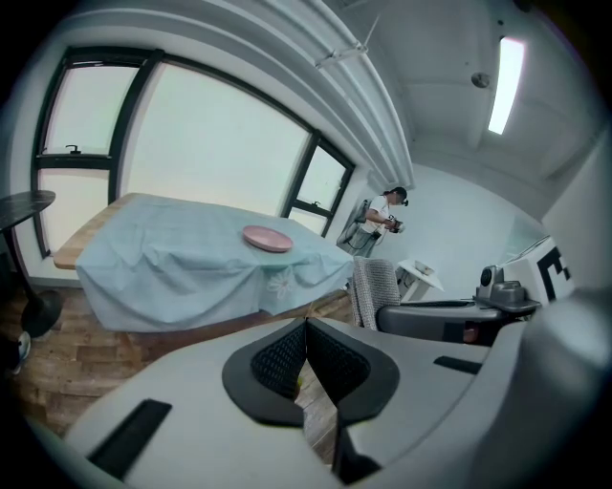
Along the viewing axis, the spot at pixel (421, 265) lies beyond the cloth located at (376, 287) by four feet.
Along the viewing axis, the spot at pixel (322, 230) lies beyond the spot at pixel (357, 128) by three feet.
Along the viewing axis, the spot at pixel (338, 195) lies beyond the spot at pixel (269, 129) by three feet.
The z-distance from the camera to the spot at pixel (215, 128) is three feet.
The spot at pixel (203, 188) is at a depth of four feet.
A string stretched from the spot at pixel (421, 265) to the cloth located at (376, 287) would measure six feet.
